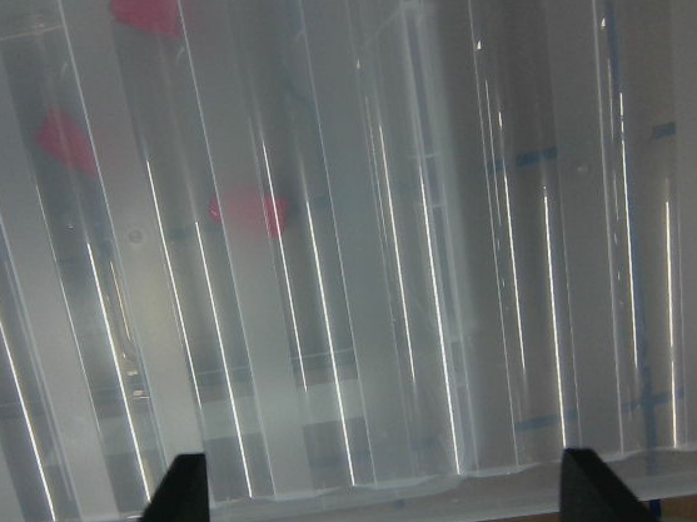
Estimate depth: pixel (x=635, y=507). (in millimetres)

roughly 117 millimetres

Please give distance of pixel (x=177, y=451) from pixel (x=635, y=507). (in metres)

roughly 0.30 metres

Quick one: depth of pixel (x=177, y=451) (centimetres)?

roughly 36 centimetres

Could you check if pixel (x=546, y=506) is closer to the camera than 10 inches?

no

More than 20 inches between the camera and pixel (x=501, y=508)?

no

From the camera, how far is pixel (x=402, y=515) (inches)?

roughly 14 inches

